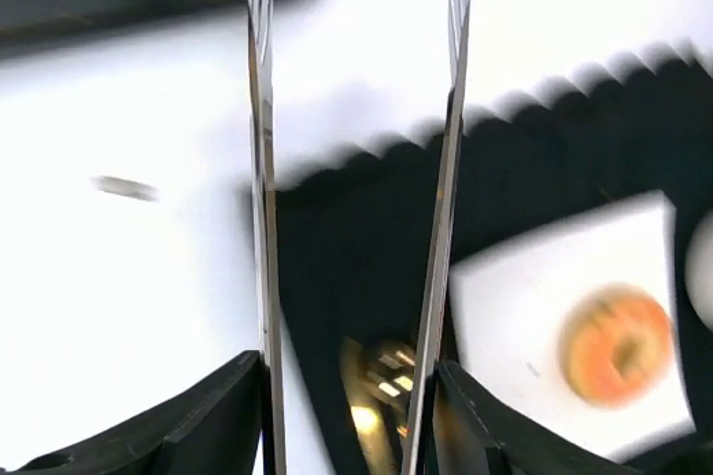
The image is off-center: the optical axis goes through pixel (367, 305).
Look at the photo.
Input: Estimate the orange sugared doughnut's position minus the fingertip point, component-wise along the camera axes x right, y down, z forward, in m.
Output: [0.198, 0.019, 0.264]
